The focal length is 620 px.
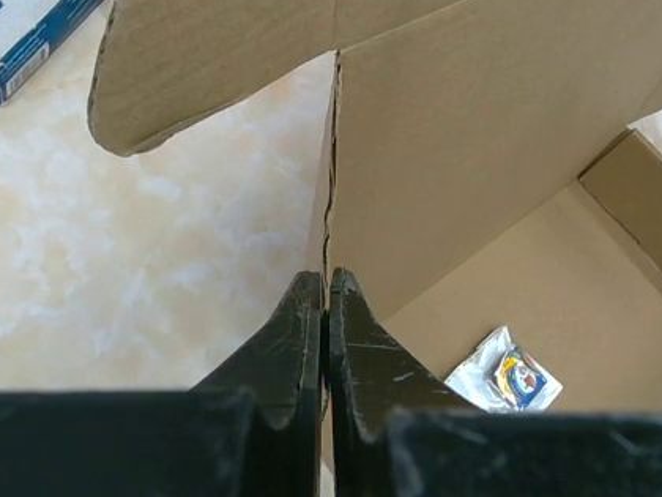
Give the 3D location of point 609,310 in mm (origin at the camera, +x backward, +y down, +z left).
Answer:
(-393, 38, -176)

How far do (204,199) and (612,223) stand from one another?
10.72 inches

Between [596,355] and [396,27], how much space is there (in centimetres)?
31.0

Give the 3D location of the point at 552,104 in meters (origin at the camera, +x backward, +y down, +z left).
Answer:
(-0.248, -0.059, -0.090)

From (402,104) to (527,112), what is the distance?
0.312ft

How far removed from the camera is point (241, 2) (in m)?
0.100

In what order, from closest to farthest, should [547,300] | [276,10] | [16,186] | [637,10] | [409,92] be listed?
[276,10] → [409,92] → [637,10] → [16,186] → [547,300]

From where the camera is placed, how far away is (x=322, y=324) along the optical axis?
11.1 cm

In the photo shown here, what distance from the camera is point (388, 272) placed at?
0.907 ft

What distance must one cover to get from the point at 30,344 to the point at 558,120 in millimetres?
281

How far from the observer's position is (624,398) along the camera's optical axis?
0.374 meters

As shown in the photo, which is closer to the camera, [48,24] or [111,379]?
[111,379]

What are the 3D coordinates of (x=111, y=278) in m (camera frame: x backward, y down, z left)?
(-0.338, 0.016, 0.121)

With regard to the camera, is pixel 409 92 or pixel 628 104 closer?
pixel 409 92

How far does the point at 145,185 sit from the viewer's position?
1.189ft

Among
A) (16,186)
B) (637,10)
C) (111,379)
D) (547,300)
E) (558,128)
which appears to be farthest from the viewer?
(547,300)

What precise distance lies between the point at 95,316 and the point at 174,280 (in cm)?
4.5

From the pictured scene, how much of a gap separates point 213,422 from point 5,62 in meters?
0.370

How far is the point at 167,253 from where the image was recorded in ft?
1.148

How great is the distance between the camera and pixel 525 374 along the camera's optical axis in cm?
36.0

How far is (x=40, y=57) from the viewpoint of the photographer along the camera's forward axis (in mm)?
363

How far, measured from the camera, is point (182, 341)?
1.095 ft

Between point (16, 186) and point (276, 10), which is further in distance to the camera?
point (16, 186)
